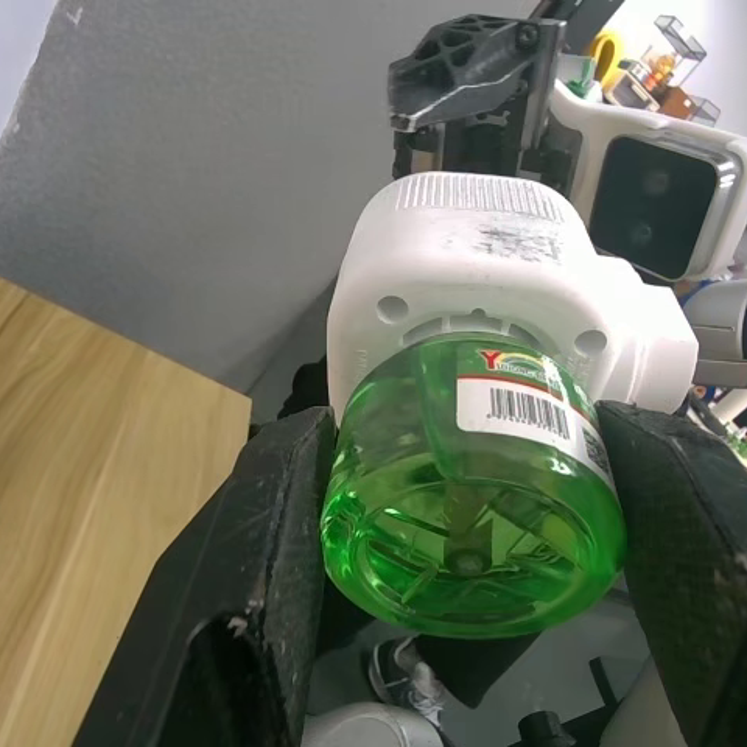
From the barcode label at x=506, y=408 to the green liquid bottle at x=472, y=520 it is 16 millimeters.
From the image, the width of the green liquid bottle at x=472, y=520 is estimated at 38 millimeters.
